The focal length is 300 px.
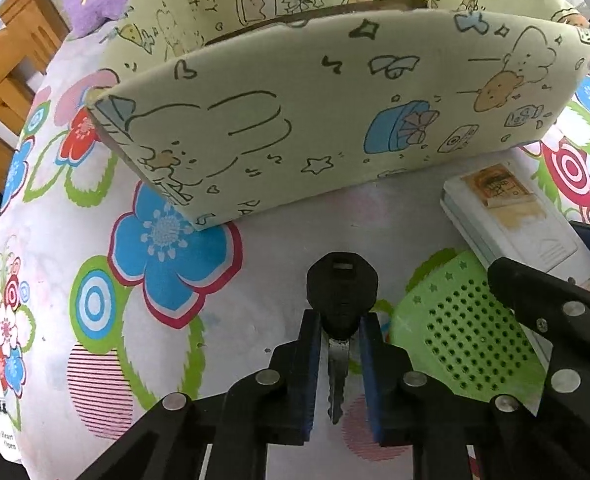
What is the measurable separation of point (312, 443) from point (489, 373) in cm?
8.5

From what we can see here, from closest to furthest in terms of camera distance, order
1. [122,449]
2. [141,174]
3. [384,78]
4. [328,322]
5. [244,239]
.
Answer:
[122,449] → [384,78] → [141,174] → [328,322] → [244,239]

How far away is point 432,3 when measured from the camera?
6.23 inches

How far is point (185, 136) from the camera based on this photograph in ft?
0.270

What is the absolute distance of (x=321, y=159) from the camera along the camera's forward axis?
0.370ft

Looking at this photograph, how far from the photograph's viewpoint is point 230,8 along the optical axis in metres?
0.157

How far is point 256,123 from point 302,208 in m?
0.069

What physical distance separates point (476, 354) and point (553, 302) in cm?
5.0

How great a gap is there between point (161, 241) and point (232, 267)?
45 mm

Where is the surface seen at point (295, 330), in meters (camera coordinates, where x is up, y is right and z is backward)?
(-0.041, 0.000, -0.133)

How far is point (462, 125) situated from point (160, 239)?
158 millimetres

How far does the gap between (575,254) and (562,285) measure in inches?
1.63

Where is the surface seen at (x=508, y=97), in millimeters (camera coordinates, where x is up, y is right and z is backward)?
(59, 84, -90)

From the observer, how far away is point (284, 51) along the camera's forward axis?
63 mm

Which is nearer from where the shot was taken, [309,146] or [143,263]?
[309,146]

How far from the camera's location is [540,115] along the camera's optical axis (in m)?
0.104

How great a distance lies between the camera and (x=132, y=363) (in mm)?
137

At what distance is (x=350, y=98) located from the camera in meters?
0.083

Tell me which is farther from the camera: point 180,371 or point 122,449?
point 180,371

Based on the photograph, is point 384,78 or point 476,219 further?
point 476,219

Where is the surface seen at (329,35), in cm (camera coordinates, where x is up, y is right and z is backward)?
(4.9, 0.7, -6.0)

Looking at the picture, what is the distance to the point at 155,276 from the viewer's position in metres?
0.149

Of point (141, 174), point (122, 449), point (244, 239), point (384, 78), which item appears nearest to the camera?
point (122, 449)
